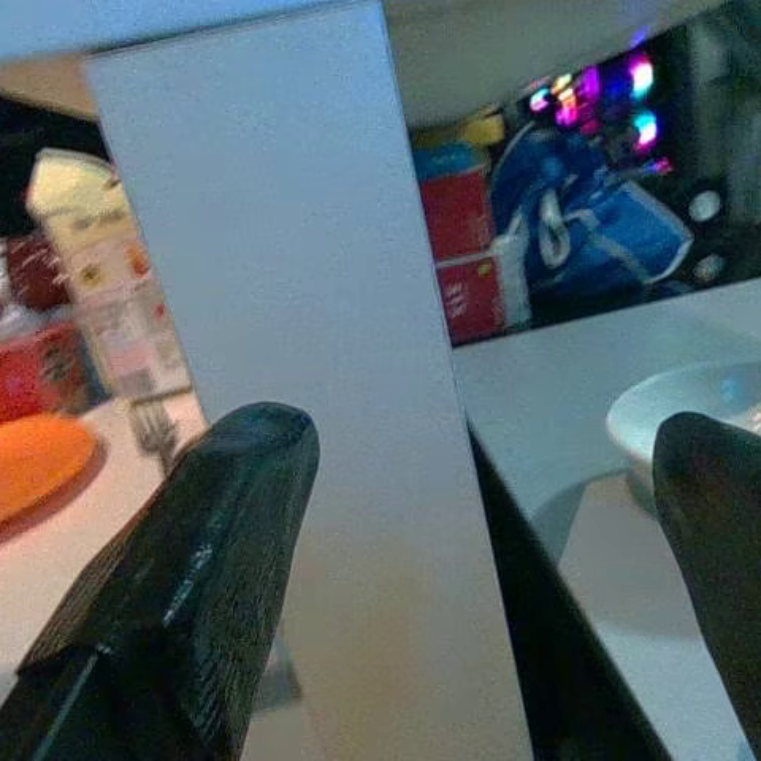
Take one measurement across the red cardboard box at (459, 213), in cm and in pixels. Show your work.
Real span ≈ 9.8 cm
Edges: (450, 174), (468, 253)
Apparent span = √((468 - 450)² + (253 - 174)²) = 81 px
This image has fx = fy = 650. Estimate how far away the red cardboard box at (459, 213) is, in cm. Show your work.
Depth = focal length × real span / apparent span = 650 × 9.8 / 81 = 78.6 cm
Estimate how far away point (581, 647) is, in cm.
32.7
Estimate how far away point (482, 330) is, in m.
0.84
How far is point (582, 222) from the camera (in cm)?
87.9
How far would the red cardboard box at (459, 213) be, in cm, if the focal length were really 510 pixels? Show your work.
Depth = focal length × real span / apparent span = 510 × 9.8 / 81 = 61.7 cm
